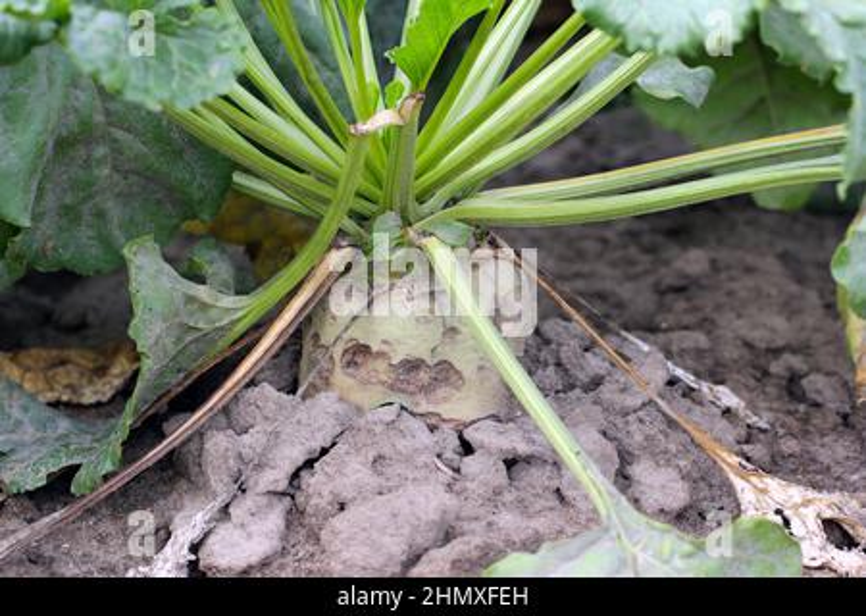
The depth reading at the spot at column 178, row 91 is 81.3 cm.
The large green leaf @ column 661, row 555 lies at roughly 83.3 cm from the camera.
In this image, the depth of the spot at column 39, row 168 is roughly 93.7 cm.
